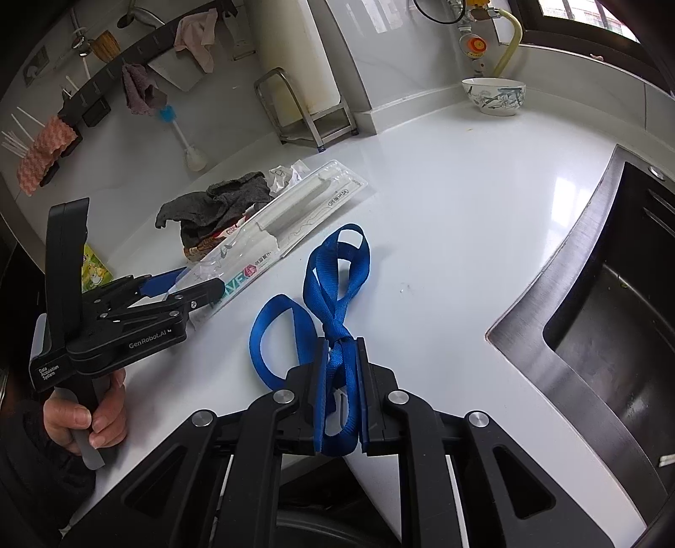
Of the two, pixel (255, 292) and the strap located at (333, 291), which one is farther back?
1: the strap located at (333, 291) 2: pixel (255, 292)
2

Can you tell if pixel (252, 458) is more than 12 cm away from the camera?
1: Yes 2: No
2

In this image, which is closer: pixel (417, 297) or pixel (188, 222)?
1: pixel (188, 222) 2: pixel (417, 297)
2

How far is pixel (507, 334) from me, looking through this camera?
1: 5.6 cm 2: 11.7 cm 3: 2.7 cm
2

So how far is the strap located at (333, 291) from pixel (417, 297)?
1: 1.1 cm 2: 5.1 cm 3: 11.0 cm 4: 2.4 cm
2

